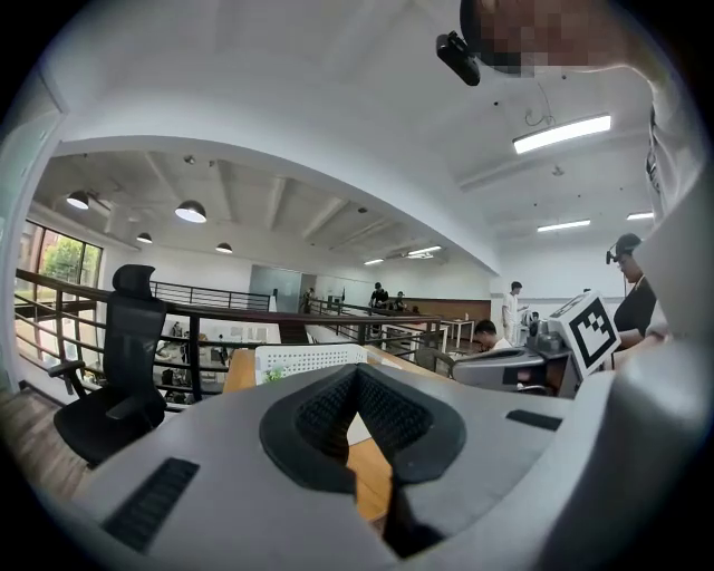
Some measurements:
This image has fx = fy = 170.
Based on this photo, what's the distance between the spot at pixel (483, 161) and the spot at pixel (401, 131) (m)? Use a full sentence. -> The direct distance between the spot at pixel (483, 161) and the spot at pixel (401, 131) works out to 1.57 metres.
In terms of distance to the camera, which is greater: the spot at pixel (215, 305) or the spot at pixel (365, 178)? Use a full sentence. -> Between the spot at pixel (215, 305) and the spot at pixel (365, 178), the more distant from the lens is the spot at pixel (215, 305).
The spot at pixel (478, 230) closer than the spot at pixel (321, 319)? (Y/N) -> N
Report the depth value at the spot at pixel (446, 293). (in m) Use a full sentence. -> The spot at pixel (446, 293) appears at a camera distance of 5.29 metres.
Find the depth of the spot at pixel (401, 131). (in m) Use a full sentence. -> From where the picture was taken, the spot at pixel (401, 131) is about 1.91 metres away.
Depth reading at the spot at pixel (483, 161) (m)? Use a full sentence. -> From where the picture was taken, the spot at pixel (483, 161) is about 2.09 metres away.
Could you tell me how far apart the spot at pixel (321, 319) and the spot at pixel (215, 305) really are (m)? Use a full sentence. -> Measured point to point, the spot at pixel (321, 319) and the spot at pixel (215, 305) are 6.18 metres apart.
Please compute the straight-line distance between the spot at pixel (478, 230) and the spot at pixel (446, 293). (in m) Use a full sentence. -> The straight-line distance between the spot at pixel (478, 230) and the spot at pixel (446, 293) is 2.70 metres.
